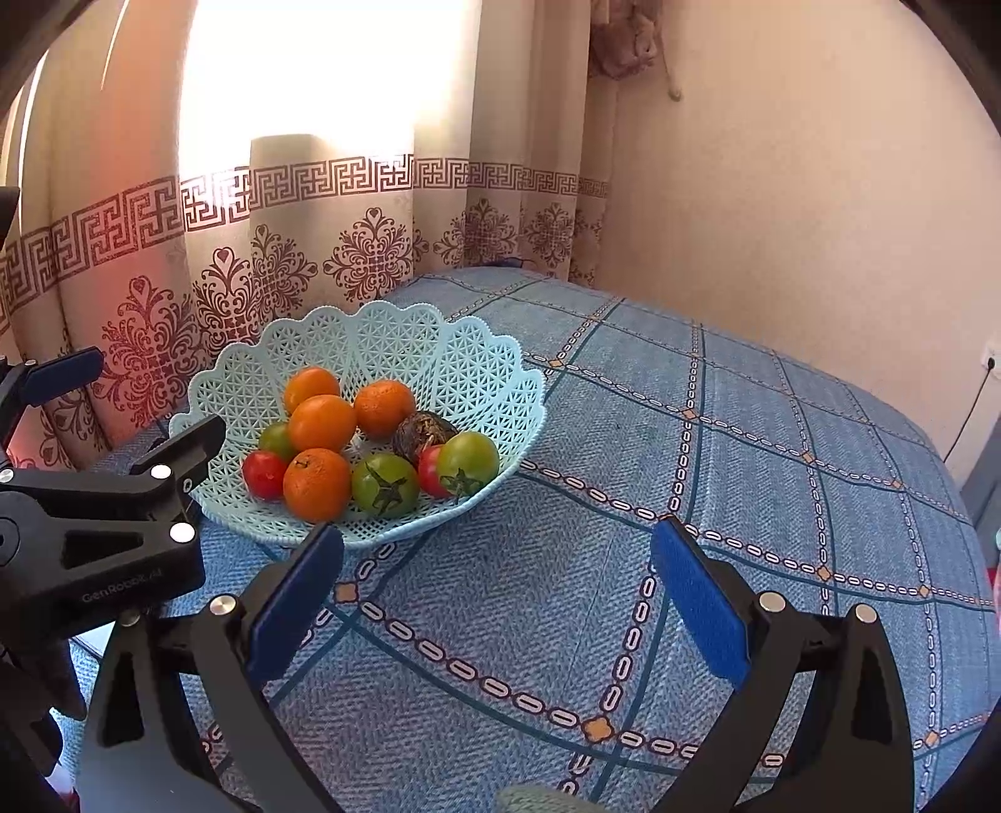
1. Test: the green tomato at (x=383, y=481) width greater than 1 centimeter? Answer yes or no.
Yes.
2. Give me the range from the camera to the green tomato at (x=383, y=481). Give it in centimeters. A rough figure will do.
Approximately 17 centimeters.
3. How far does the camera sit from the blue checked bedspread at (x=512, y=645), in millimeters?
Approximately 145 millimeters.
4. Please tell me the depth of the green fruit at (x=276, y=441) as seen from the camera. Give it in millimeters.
Approximately 193 millimeters.
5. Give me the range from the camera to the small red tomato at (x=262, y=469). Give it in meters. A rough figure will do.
Approximately 0.17 meters.
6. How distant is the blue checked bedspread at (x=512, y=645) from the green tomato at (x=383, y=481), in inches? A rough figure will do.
Approximately 4 inches.
